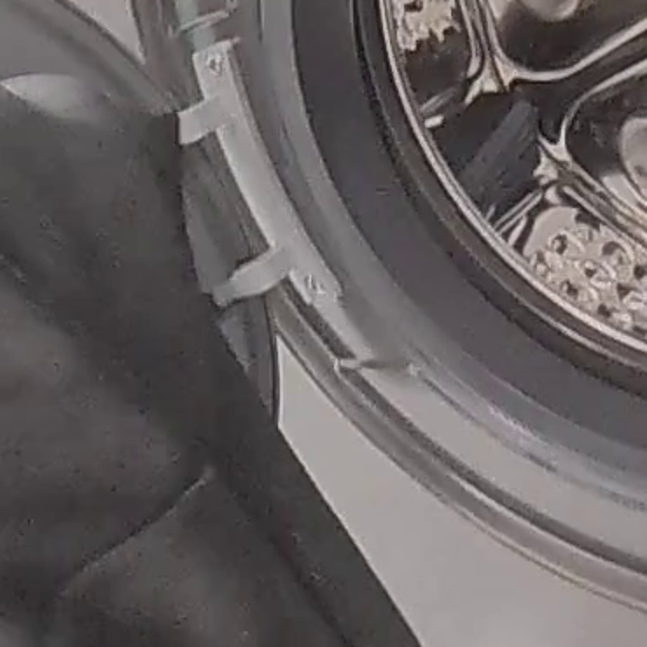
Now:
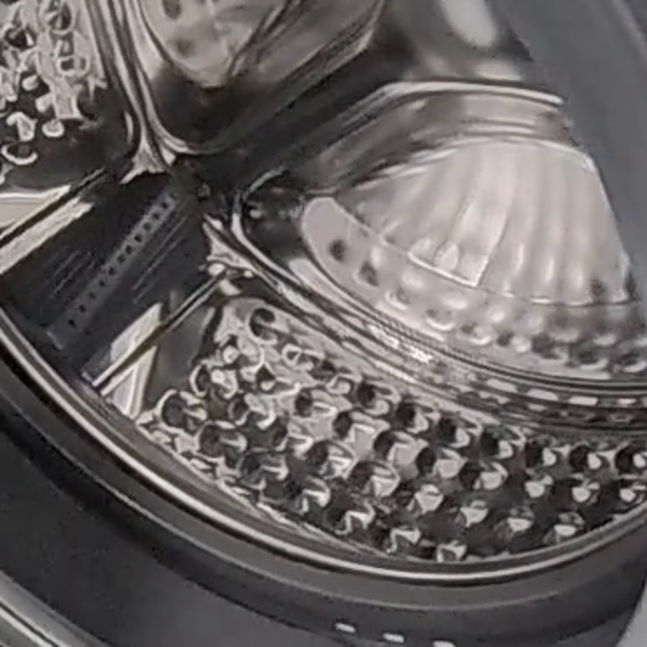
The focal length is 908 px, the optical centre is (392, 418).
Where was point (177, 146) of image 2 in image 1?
[516, 72]
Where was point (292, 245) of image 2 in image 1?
[611, 161]
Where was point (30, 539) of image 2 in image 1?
[471, 337]
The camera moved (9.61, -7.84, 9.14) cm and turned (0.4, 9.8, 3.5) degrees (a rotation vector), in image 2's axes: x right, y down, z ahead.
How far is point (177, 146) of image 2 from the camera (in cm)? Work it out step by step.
Match in image 1: (516, 72)
Lens distortion: too large to triangulate
Depth by eye ≈ 53.1 cm
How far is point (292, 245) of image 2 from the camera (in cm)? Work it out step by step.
Match in image 1: (611, 161)
Lens distortion: too large to triangulate
Depth by eye ≈ 54.3 cm
